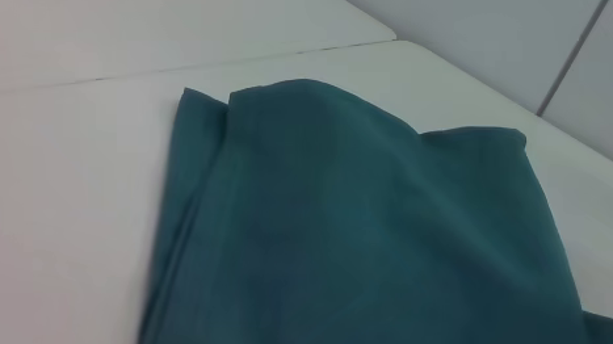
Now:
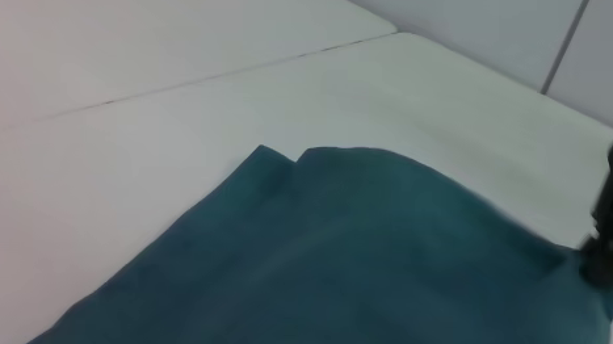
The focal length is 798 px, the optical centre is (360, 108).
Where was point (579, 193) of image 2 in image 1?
[569, 218]
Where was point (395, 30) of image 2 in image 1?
[395, 37]
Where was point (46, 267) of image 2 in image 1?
[19, 239]
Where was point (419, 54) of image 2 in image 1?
[417, 64]
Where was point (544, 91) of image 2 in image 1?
[539, 113]
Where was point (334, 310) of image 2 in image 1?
[313, 313]
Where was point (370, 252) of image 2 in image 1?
[355, 257]
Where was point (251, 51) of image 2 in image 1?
[249, 43]
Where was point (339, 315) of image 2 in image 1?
[319, 318]
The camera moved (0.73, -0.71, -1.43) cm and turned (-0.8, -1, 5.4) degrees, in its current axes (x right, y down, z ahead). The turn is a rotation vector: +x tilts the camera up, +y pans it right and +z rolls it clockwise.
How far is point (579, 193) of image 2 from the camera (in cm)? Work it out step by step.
In image 1: (569, 218)
Lens distortion: small
With the camera's turn undone = (569, 218) rotated by (0.8, 1, -5.4) degrees = (593, 186)
Shift in x = 593 - 579 = 14 px
Pixels from centre = 593 - 360 = 233 px
Depth = (focal length * move right - pixels from centre * move ahead) / shift = (798 * 0.73 - 233 * (-1.43)) / 14 = (582.54 - (-333.19)) / 14 = 915.73 / 14 = 65.4 cm
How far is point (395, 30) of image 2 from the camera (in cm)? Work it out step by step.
In image 1: (395, 37)
Lens distortion: small
With the camera's turn undone = (395, 37) rotated by (0.8, 1, -5.4) degrees = (402, 22)
Shift in y = 22 - 30 = -8 px, too small to triangulate
Depth by eye ≈ 92.4 cm
